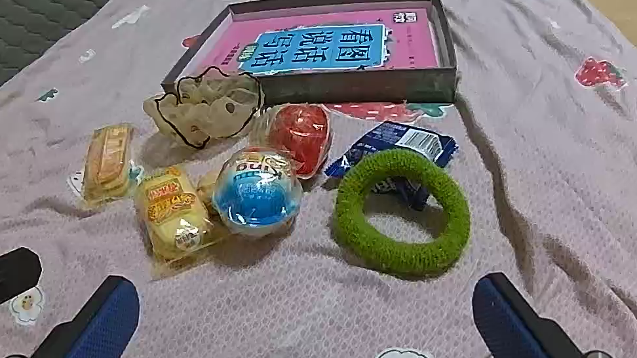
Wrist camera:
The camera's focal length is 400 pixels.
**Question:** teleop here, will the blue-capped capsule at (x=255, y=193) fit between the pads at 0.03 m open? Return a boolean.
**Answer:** False

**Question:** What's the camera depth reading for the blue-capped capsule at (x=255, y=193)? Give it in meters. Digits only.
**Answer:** 0.223

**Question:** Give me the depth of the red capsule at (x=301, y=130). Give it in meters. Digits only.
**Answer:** 0.275

